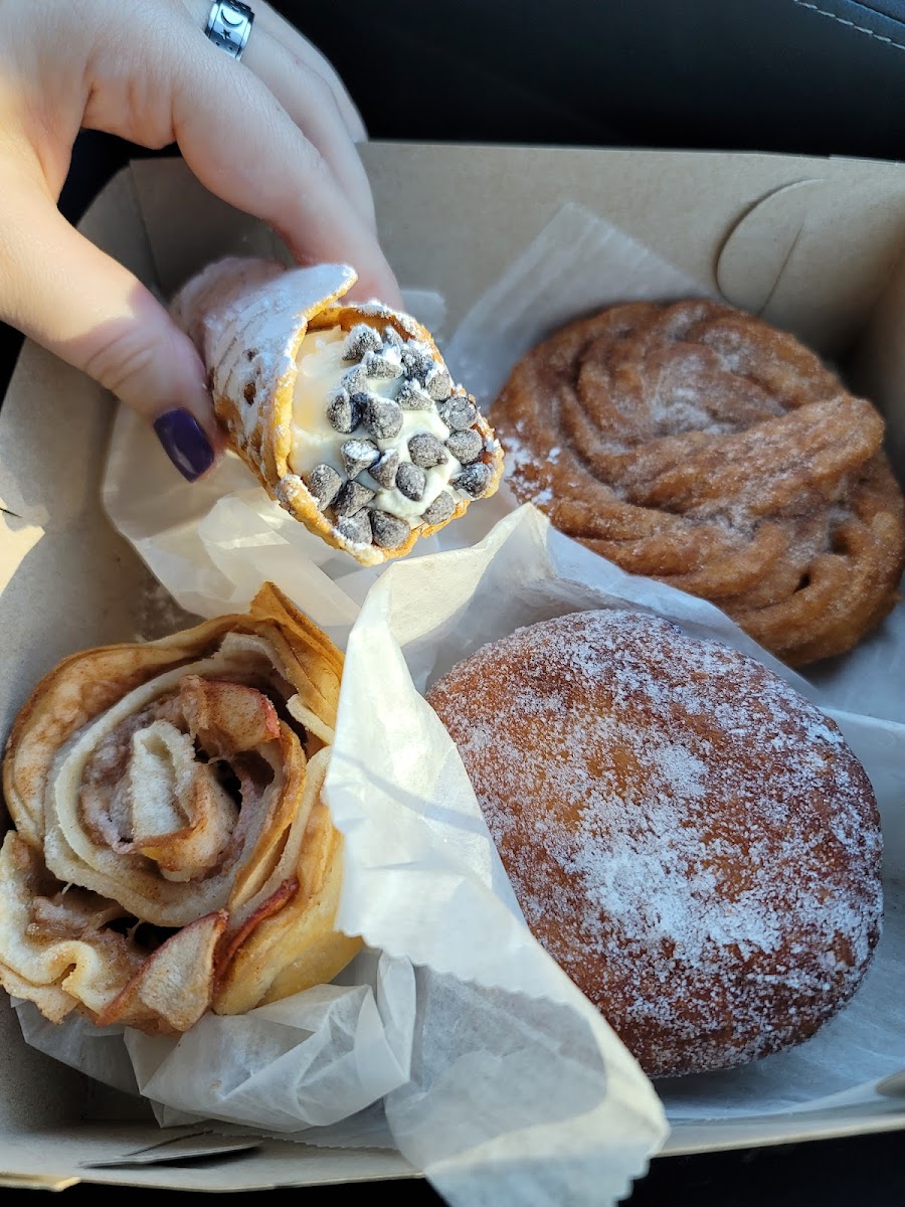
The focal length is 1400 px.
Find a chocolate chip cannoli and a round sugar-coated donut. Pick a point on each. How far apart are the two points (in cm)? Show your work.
Chocolate chip cannoli: pixel (339, 405), depth: about 24.8 cm
Round sugar-coated donut: pixel (675, 832), depth: about 25.9 cm
Offset across the image: about 9.9 cm
Depth offset = 25.9 - 24.8 = 1.1 cm
Straight-line distance = sqrt(offset across the image^2 + depth offset^2) = sqrt(9.9^2 + 1.1^2) = 10.0 cm
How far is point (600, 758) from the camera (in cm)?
26.6
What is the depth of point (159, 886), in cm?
25.7
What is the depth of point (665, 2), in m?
0.336
